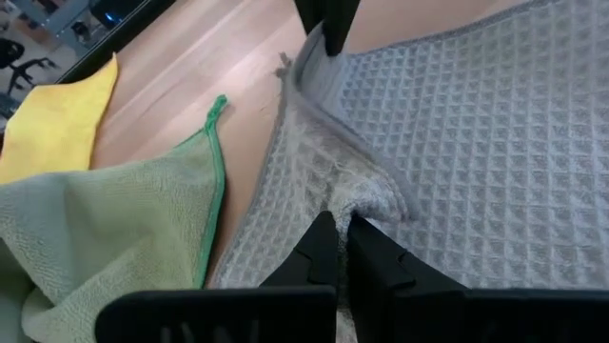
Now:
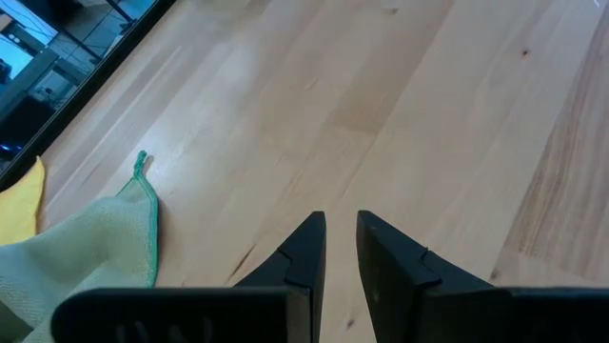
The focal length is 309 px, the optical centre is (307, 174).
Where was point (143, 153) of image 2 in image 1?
[222, 99]
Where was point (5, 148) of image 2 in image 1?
[109, 18]
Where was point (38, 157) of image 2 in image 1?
[114, 54]
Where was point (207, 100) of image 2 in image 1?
hidden
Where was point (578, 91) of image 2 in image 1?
out of view
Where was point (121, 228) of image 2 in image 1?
[170, 212]
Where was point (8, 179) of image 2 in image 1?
[85, 67]
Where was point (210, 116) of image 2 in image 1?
hidden
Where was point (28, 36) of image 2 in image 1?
out of view
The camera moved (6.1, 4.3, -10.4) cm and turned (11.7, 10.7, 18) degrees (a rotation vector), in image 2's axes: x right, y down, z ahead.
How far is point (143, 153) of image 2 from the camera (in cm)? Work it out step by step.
Same point in image 1: (222, 99)
Lens distortion: small
Without the rotation = (222, 99) rotated by (-11.7, -10.7, -18) degrees = (148, 200)
Shift in y = 200 - 153 = 47 px
Pixels from centre = 200 - 174 = 26 px
Depth = (focal length · move down - pixels from centre · move ahead) / shift = (309 · 4.3 - 26 · (-10.4)) / 47 = (1328.7 - (-270.4)) / 47 = 1599.1 / 47 = 34.0 cm
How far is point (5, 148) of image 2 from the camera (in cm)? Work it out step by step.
Same point in image 1: (109, 18)
Lens distortion: small
Without the rotation = (109, 18) rotated by (-11.7, -10.7, -18) degrees = (-2, 154)
Shift in x = -2 - 5 = -7 px, too small to triangulate
Estimated depth ≈ 220.3 cm
